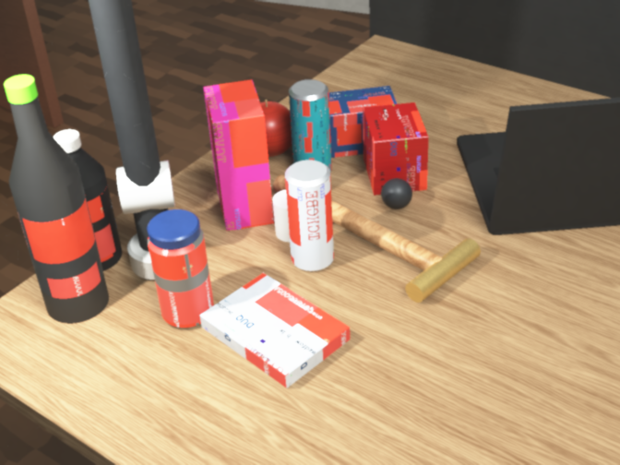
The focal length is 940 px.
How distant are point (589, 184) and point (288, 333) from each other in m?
0.405

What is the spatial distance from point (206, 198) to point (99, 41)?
14.37 inches

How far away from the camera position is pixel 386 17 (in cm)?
161.9

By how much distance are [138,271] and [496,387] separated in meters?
0.451

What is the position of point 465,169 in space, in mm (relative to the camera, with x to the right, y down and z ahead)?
(216, -88, 1312)

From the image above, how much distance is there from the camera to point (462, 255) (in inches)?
44.38

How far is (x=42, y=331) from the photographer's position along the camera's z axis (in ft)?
3.576

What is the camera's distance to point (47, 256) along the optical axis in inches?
40.82

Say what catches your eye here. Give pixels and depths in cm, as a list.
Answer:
- hammer (405, 249): 114.4 cm
- bottle (53, 213): 100.2 cm
- can (310, 122): 124.5 cm
- jar (180, 267): 102.1 cm

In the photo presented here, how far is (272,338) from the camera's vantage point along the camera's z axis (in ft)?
3.396

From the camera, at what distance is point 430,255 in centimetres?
112.8

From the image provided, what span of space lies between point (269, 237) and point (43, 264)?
0.299 metres

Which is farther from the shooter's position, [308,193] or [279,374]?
[308,193]

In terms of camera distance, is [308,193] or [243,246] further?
[243,246]

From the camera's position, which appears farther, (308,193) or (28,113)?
(308,193)

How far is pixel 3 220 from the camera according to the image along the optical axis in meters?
2.817

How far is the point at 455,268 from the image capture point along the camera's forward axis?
111.7cm

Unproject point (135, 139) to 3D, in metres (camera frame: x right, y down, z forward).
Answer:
(-0.194, -0.103, 1.037)
